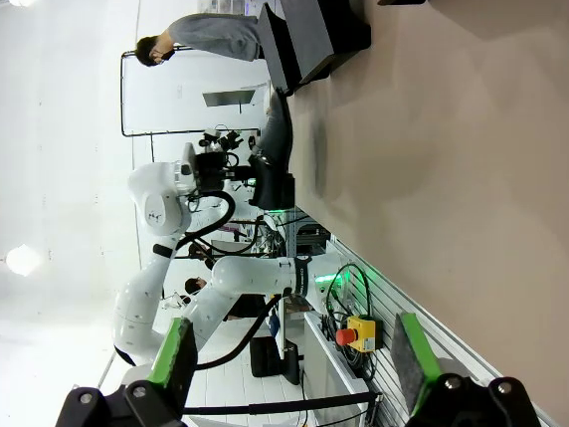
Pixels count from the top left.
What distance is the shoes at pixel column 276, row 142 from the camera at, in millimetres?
760
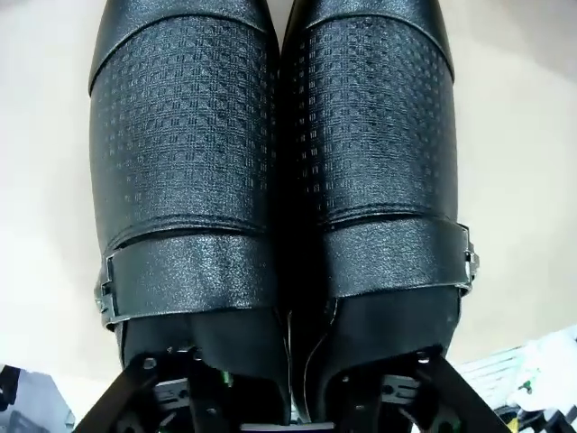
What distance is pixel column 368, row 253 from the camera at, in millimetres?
96
